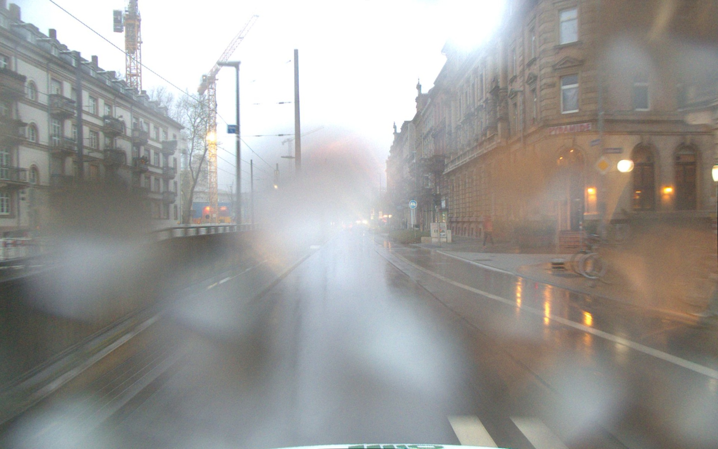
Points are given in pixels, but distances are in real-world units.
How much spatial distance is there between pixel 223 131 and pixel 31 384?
1023 centimetres

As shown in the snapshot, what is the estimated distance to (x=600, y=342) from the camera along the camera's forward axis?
17.2m

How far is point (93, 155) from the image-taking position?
5853 cm

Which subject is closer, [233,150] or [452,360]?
[452,360]

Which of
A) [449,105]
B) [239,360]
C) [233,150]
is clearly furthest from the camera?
[449,105]

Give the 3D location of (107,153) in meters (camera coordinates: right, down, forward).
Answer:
(-26.20, -6.48, 61.43)

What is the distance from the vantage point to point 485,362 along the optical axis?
679 cm

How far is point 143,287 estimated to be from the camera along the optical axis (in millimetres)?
6874

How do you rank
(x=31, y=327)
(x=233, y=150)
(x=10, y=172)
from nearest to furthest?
(x=31, y=327) < (x=233, y=150) < (x=10, y=172)

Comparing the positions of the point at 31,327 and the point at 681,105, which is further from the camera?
the point at 681,105

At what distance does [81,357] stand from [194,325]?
2.85 meters

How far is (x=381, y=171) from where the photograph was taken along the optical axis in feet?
152

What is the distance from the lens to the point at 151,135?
75.5 metres

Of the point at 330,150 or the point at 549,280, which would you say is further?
the point at 330,150

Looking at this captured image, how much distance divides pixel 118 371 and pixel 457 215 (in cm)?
5659

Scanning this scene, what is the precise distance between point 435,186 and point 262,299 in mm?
35264

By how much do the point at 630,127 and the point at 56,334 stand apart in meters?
31.3

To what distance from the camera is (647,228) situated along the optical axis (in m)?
31.3

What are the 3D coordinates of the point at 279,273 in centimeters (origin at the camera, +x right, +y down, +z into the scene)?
(-237, 137, 1666)

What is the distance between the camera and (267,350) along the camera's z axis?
7.06 meters

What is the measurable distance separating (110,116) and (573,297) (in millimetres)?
55551

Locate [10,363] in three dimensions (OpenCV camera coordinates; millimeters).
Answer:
(-2442, 939, 4163)

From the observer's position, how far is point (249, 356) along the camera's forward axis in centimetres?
673
